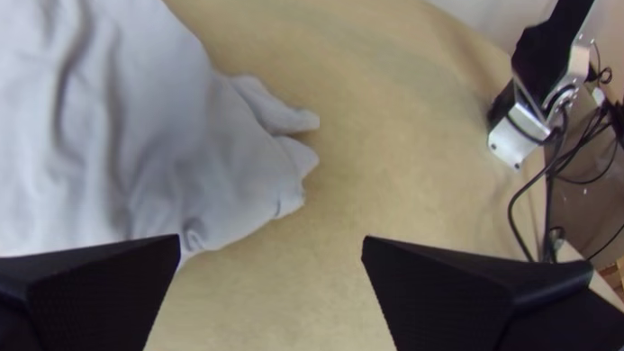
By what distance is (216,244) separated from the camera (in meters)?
0.191

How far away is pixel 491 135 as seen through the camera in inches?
12.40

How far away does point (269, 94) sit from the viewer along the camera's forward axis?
26.7cm

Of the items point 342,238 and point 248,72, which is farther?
point 248,72

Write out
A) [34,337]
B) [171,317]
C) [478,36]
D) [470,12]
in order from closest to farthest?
1. [34,337]
2. [171,317]
3. [478,36]
4. [470,12]

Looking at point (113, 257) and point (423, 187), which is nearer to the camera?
point (113, 257)

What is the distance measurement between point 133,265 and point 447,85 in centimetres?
38.5

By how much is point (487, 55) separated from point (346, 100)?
343 mm

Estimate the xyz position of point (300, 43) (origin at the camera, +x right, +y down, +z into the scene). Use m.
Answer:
(-0.010, -0.146, 0.323)

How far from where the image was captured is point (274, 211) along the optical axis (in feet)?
0.691

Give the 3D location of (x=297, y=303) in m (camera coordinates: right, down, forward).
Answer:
(-0.007, 0.082, 0.188)

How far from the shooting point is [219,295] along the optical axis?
0.582 feet

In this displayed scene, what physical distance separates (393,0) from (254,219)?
1.479 ft

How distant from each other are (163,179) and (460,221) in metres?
0.243

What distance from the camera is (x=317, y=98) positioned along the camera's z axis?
0.283 m

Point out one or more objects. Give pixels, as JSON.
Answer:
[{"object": "t-shirt", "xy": [85, 115]}]

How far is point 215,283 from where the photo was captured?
18.1 centimetres

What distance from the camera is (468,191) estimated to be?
10.72 inches
